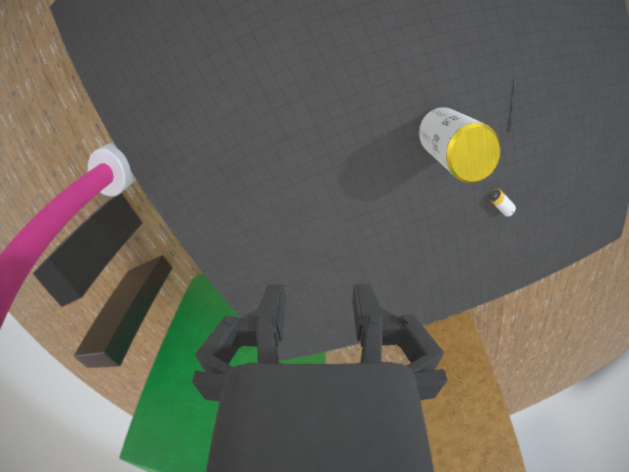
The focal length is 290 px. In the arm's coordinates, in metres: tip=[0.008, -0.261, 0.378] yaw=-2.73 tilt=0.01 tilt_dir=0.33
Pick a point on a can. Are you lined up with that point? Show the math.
Can: pixel (460, 144)
Spot straight below the gripper: (320, 140)
Gap right in the picture ≈ 0.154 m
Gap up in the picture ≈ 0.032 m
Picture right, in the arm's axes = (cos(yaw), sin(yaw)) = (cos(-2.73), sin(-2.73)) = (-0.916, -0.400)
Picture up, in the arm's axes = (-sin(yaw), cos(yaw)) = (0.400, -0.916)
Move = gap right × picture right + gap up × picture up = 0.154 × (-0.916, -0.400) + 0.032 × (0.400, -0.916) = (-0.128, -0.091) m
Goal = tip + move = (0.008, -0.261) + (-0.128, -0.091) = (-0.120, -0.352) m
Length of the move = √((-0.128)² + (-0.091)²) = 0.157 m
Lined up (within 0.02 m)? 0.157 ≥ 0.02, so no
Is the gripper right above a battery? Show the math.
Battery: pixel (502, 203)
Spot straight below the gripper: (320, 140)
Gap right in the picture ≈ 0.302 m
Gap up in the picture ≈ -0.078 m
Picture right, in the arm's axes = (cos(yaw), sin(yaw)) = (cos(-2.73), sin(-2.73)) = (-0.916, -0.400)
Picture up, in the arm's axes = (-sin(yaw), cos(yaw)) = (0.400, -0.916)
Move = gap right × picture right + gap up × picture up = 0.302 × (-0.916, -0.400) + (-0.078) × (0.400, -0.916) = (-0.308, -0.049) m
Goal = tip + move = (0.008, -0.261) + (-0.308, -0.049) = (-0.300, -0.310) m
Length of the move = √((-0.308)² + (-0.049)²) = 0.312 m
Lined up (within 0.02 m)? 0.312 ≥ 0.02, so no
